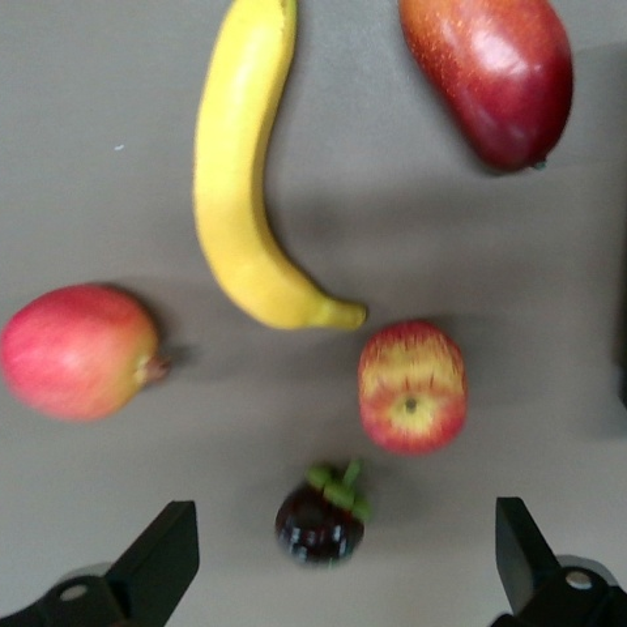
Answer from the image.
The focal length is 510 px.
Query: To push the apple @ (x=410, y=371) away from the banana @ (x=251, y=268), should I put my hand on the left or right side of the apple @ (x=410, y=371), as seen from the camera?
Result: left
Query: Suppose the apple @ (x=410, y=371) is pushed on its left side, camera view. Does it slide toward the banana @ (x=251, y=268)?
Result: no
